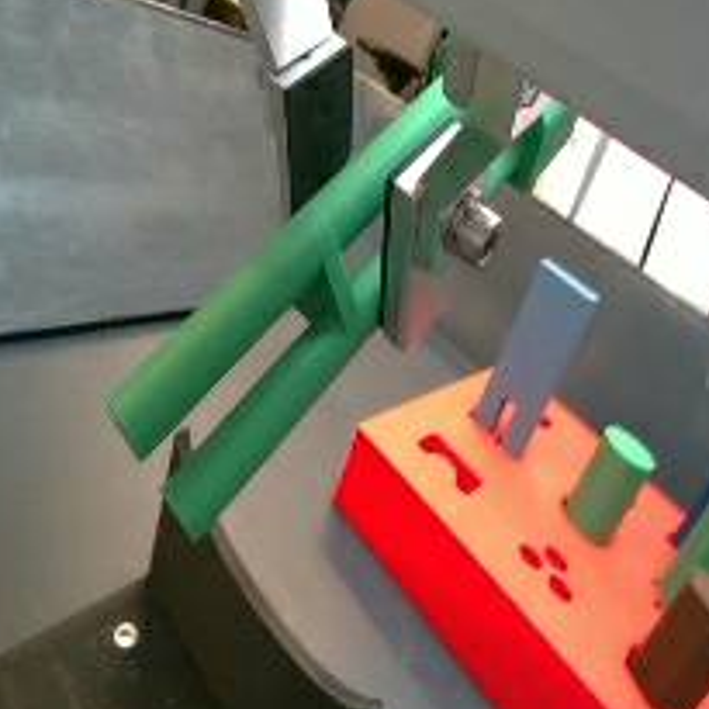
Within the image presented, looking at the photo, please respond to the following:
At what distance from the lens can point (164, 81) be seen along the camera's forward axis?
460 mm

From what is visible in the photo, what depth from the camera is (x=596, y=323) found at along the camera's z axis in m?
0.540

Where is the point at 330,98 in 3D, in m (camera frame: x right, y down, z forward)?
(-0.006, -0.048, 0.135)

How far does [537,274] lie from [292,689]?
25.8cm

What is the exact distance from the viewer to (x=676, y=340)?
50.5 centimetres

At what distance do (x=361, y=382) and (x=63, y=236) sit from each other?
0.824 feet

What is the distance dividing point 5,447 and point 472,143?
0.285m

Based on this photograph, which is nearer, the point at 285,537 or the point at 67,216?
the point at 285,537

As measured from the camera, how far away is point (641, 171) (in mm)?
603

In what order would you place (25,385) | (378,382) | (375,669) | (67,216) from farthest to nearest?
1. (378,382)
2. (67,216)
3. (25,385)
4. (375,669)

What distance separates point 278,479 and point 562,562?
0.181 m

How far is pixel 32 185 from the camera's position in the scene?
361 mm

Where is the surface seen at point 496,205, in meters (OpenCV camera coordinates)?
(0.153, -0.121, 0.592)

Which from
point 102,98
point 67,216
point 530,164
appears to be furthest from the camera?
point 102,98

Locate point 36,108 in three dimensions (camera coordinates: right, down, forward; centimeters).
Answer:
(-22.5, -13.0, 37.2)

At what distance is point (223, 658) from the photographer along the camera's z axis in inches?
8.88

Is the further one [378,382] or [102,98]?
[378,382]

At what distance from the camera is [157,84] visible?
17.84 inches

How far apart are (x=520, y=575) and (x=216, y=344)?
249mm

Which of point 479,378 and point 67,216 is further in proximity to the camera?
point 479,378

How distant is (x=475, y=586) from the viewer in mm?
298

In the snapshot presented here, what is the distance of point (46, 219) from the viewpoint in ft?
1.194

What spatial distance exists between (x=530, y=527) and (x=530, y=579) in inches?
1.54
